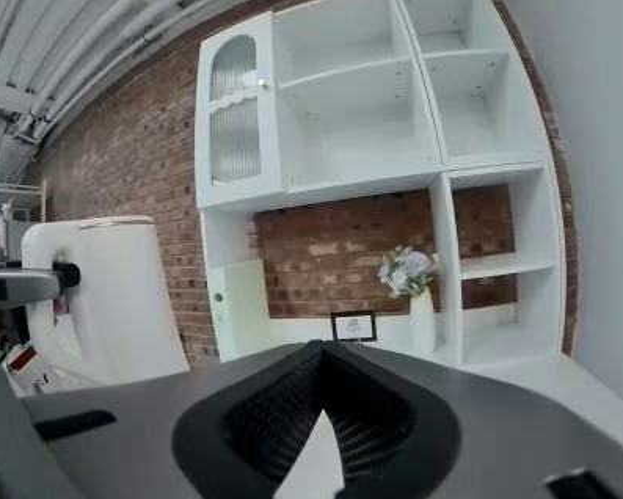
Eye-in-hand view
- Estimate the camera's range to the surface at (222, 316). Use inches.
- 27.2 inches
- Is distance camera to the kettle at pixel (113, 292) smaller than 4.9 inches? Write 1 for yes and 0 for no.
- 0
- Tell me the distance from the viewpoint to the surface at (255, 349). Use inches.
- 31.0 inches
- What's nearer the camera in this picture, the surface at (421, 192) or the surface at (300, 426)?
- the surface at (300, 426)
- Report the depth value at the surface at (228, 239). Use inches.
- 32.2 inches
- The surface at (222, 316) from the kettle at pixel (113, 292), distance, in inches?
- 18.9 inches
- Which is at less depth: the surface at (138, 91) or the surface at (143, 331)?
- the surface at (143, 331)
